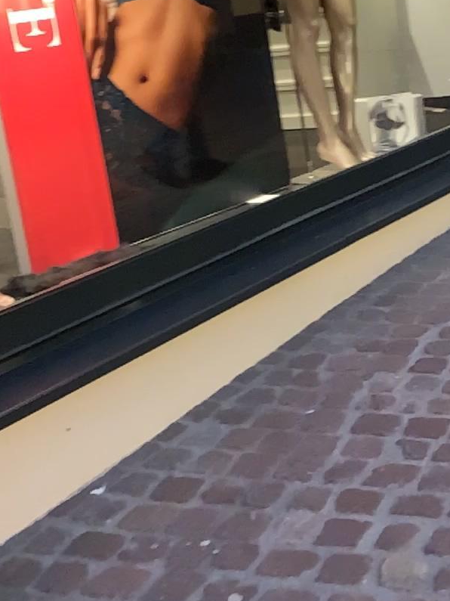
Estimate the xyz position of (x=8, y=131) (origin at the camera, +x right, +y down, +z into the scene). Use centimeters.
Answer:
(-64, -50, 359)

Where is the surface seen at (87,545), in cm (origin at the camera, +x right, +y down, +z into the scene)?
(-27, 48, 250)

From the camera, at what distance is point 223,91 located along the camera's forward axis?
4.28 m

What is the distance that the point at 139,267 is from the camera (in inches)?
126

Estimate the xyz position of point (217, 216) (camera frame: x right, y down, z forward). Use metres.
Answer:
(-0.02, -0.28, 4.04)

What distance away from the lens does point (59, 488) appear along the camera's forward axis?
2.72 metres

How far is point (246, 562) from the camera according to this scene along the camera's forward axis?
2.34 metres

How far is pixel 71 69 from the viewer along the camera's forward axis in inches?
146

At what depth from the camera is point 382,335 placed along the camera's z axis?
10.9 feet

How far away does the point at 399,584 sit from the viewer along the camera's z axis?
2180 mm

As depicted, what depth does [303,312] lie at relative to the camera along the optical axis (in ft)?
11.2

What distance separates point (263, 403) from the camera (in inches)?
119
